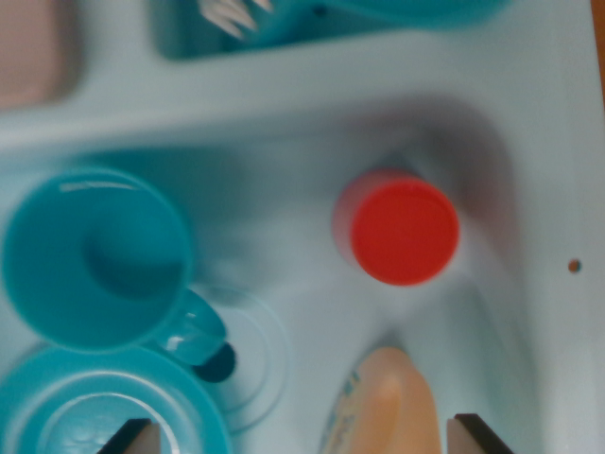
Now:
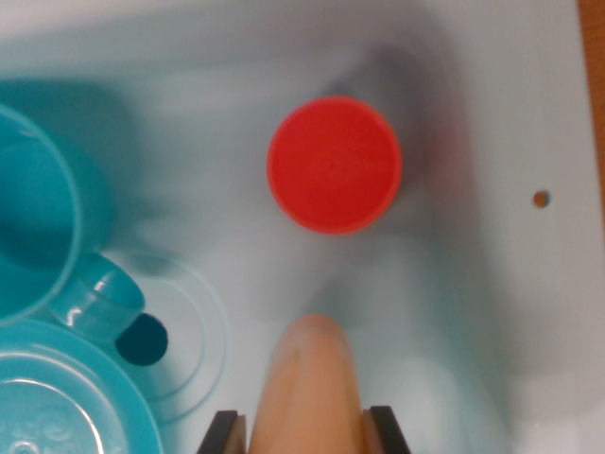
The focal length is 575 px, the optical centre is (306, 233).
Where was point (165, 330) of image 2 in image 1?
[235, 352]
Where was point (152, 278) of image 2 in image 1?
[227, 308]
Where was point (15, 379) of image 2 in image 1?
[107, 392]
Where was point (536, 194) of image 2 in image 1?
[570, 261]
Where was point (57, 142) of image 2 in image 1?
[172, 201]
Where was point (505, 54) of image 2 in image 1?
[548, 153]
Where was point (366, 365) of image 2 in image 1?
hidden
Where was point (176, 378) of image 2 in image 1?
[243, 394]
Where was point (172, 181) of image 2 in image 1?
[248, 226]
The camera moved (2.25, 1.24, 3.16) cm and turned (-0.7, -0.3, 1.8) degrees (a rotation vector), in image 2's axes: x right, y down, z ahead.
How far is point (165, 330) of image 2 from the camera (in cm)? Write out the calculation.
Same point in image 1: (235, 352)
Lens distortion: small
Corrected for the turn = (235, 352) rotated by (0.7, 0.3, -1.8) degrees = (242, 347)
Disparity in x = 242 - 165 = 77 px
Pixels from centre = 242 - 306 = -64 px
Depth = (focal length * move right - pixels from centre * move ahead) / disparity = (575 * 2.25 - (-64) * 3.16) / 77 = (1293.75 - (-202.24)) / 77 = 1495.99 / 77 = 19.4 cm
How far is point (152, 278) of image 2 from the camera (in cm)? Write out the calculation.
Same point in image 1: (227, 308)
Lens distortion: small
Corrected for the turn = (227, 308) rotated by (0.7, 0.3, -1.8) degrees = (232, 303)
Disparity in x = 232 - 152 = 80 px
Pixels from centre = 232 - 306 = -74 px
Depth = (focal length * move right - pixels from centre * move ahead) / disparity = (575 * 2.25 - (-74) * 3.16) / 80 = (1293.75 - (-233.84)) / 80 = 1527.59 / 80 = 19.1 cm
